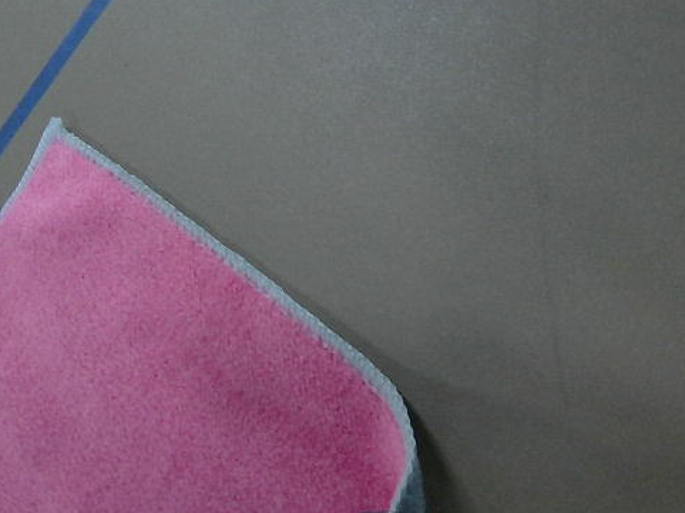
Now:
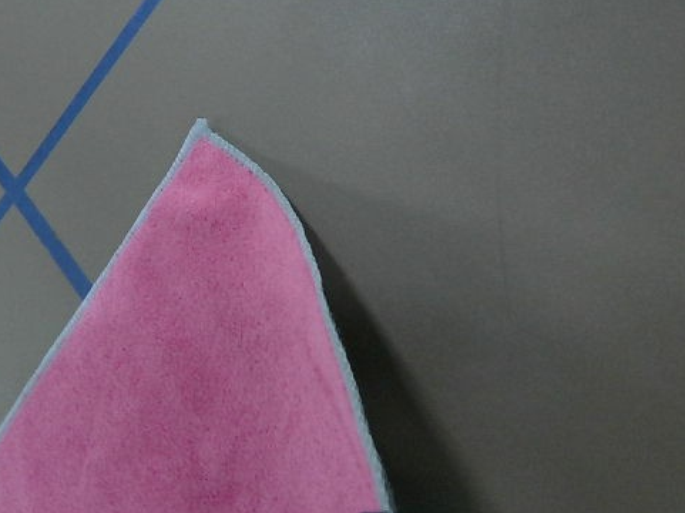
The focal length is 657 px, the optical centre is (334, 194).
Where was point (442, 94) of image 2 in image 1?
[459, 121]
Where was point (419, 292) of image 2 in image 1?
[437, 399]
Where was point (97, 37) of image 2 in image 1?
[23, 64]
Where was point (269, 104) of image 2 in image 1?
[231, 141]
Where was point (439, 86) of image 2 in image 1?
[454, 110]
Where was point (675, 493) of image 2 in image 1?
out of view
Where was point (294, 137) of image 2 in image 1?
[262, 183]
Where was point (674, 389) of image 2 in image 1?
out of view
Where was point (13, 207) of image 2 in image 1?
out of view
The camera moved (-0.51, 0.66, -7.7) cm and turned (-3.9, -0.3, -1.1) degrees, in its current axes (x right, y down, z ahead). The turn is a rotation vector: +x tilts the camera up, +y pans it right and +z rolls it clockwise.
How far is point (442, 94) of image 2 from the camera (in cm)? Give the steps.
In image 1: (459, 121)
Lens distortion: small
Corrected for the turn = (459, 121) rotated by (3.9, 0.3, 1.1) degrees = (466, 78)
Disparity in x = 466 - 442 = 24 px
Pixels from centre = 466 - 334 = 132 px
Depth = (focal length * move right - pixels from centre * move ahead) / disparity = (657 * (-0.51) - 132 * (-7.7)) / 24 = (-335.07 - (-1016.4)) / 24 = 681.33 / 24 = 28.4 cm
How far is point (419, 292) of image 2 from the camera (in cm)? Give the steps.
In image 1: (437, 399)
Lens distortion: small
Corrected for the turn = (437, 399) rotated by (3.9, 0.3, 1.1) degrees = (435, 353)
Disparity in y = 353 - 292 = 61 px
Pixels from centre = 353 - 194 = 159 px
Depth = (focal length * move down - pixels from centre * move ahead) / disparity = (657 * 0.66 - 159 * (-7.7)) / 61 = (433.62 - (-1224.3)) / 61 = 1657.92 / 61 = 27.2 cm
